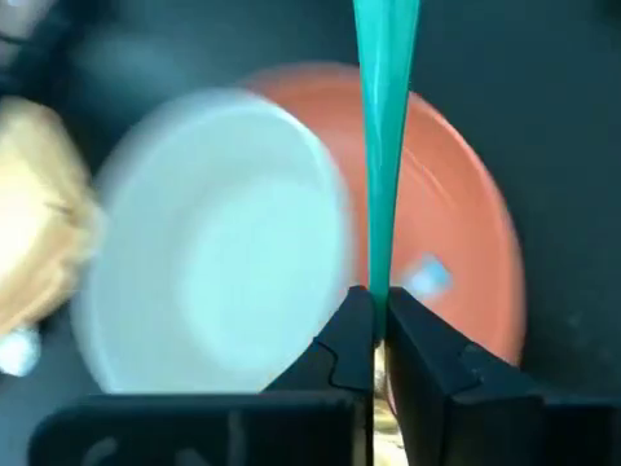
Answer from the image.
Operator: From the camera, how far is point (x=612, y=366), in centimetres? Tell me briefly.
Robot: Depth: 16.7cm.
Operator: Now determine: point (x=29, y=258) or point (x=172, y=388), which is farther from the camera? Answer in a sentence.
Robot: The more distant is point (x=29, y=258).
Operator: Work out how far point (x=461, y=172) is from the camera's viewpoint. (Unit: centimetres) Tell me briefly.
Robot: 19.1cm from the camera.
